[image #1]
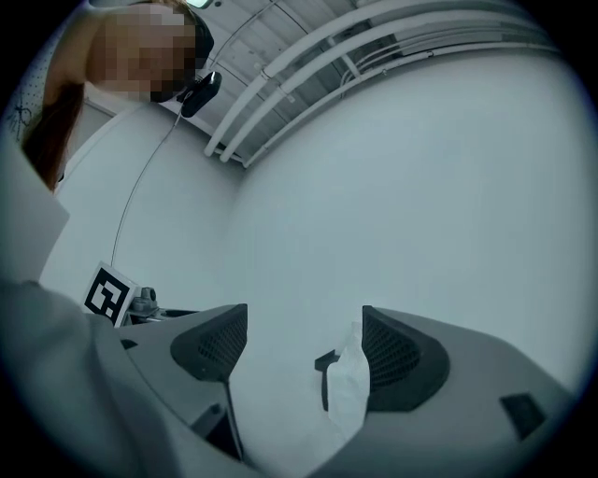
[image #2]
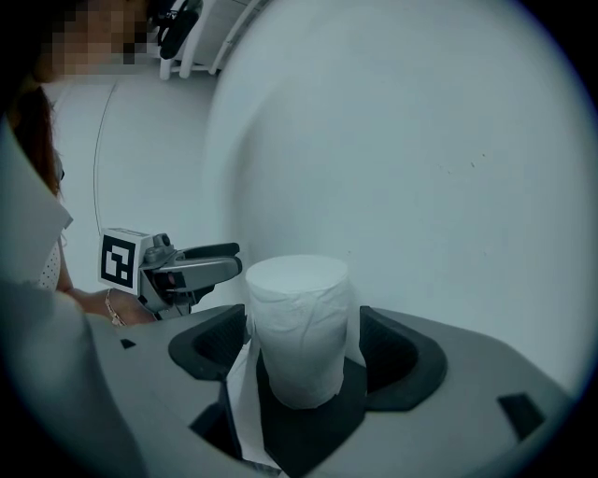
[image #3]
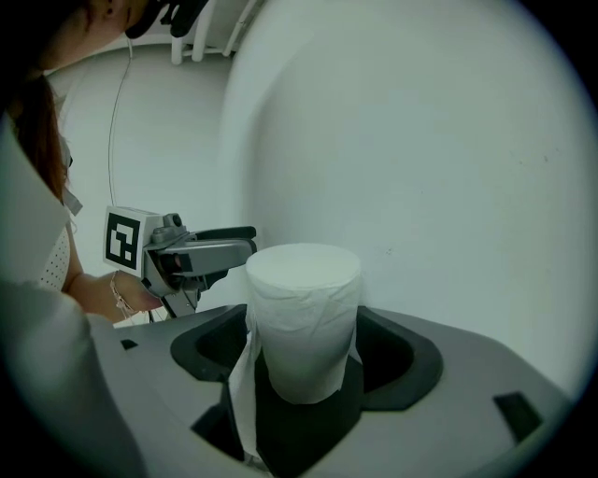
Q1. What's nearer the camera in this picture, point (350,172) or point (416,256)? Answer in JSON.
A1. {"value": "point (416,256)"}

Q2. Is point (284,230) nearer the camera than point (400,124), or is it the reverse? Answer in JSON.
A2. {"value": "point (400,124)"}

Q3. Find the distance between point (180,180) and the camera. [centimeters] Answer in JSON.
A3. {"value_cm": 75.0}

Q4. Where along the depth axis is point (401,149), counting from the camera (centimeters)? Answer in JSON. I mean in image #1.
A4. {"value_cm": 37.9}

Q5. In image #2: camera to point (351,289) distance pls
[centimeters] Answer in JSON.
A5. {"value_cm": 11.6}

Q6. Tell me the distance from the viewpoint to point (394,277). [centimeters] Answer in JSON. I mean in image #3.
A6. {"value_cm": 8.4}

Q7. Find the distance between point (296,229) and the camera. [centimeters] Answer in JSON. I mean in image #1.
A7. {"value_cm": 58.9}

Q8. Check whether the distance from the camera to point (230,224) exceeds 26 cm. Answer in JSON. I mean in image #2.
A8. {"value": true}

